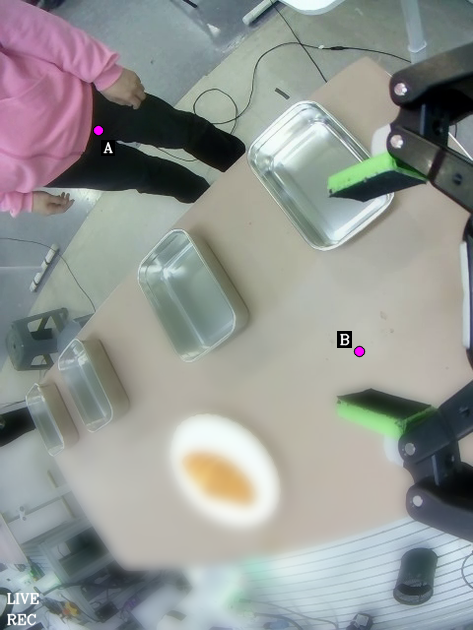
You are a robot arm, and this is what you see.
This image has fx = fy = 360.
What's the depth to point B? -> About 45.9 centimeters.
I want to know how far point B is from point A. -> Close to 80.7 centimeters.
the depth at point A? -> Roughly 77.6 centimeters from the viewpoint.
